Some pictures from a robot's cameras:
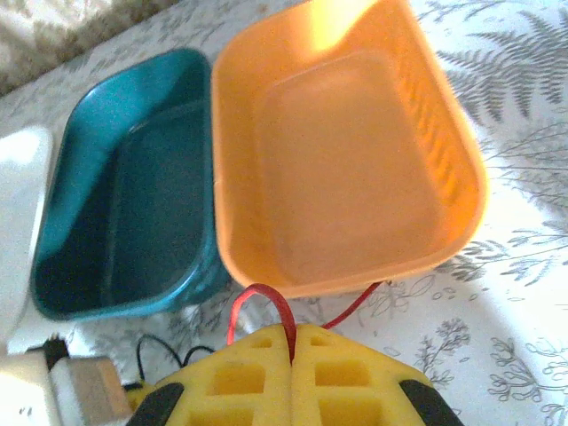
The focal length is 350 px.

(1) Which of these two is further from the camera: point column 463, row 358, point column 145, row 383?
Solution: Point column 145, row 383
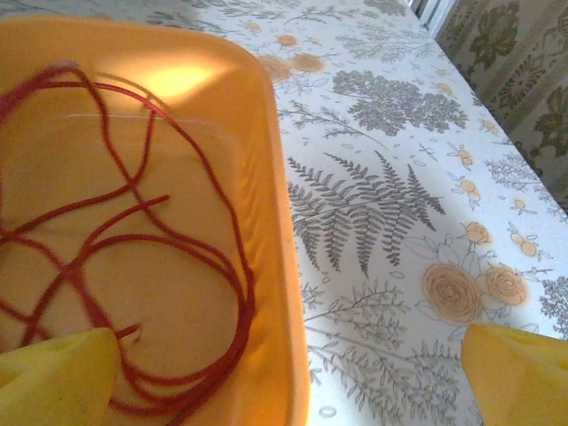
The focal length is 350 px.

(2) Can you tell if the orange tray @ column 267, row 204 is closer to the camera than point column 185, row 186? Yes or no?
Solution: Yes
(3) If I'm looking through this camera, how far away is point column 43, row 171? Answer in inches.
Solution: About 8.1 inches
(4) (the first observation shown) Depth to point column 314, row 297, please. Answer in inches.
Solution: About 10.1 inches
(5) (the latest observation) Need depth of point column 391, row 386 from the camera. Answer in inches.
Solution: About 6.9 inches
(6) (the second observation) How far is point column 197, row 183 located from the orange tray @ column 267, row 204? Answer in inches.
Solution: About 3.2 inches
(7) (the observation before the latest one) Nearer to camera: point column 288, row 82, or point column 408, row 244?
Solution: Point column 408, row 244
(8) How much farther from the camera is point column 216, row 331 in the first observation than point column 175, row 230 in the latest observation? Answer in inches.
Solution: 2.8 inches
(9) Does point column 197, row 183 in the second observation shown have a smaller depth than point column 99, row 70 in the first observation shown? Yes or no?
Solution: Yes
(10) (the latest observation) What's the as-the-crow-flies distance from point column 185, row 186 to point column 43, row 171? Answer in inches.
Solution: About 3.3 inches
